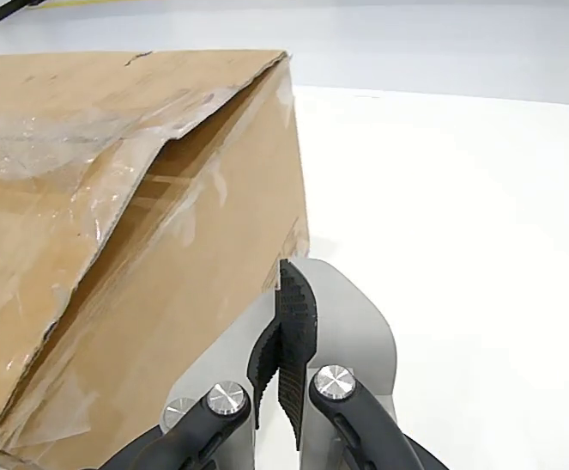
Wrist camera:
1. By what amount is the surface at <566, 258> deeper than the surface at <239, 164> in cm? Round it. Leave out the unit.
10
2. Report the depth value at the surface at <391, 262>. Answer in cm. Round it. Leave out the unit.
34
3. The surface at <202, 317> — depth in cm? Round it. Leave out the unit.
20
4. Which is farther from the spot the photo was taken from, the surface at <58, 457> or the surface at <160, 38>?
surface at <160, 38>
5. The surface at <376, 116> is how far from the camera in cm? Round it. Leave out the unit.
50
